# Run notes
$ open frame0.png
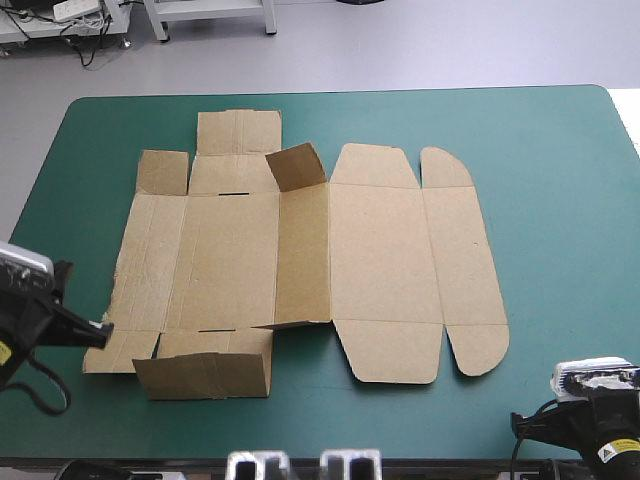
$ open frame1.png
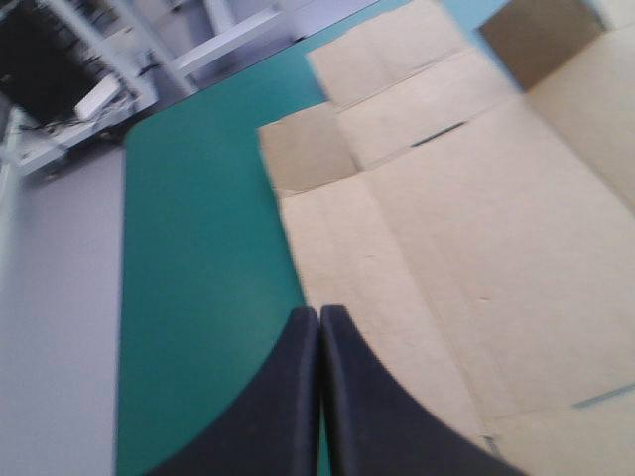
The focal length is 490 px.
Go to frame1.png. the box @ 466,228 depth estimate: 43.1 centimetres
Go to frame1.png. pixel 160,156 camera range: 67.2 centimetres
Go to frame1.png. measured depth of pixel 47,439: 136.9 centimetres
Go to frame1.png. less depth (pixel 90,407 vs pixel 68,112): pixel 90,407
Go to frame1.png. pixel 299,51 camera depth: 68.6 centimetres
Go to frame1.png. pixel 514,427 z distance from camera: 33.5 centimetres
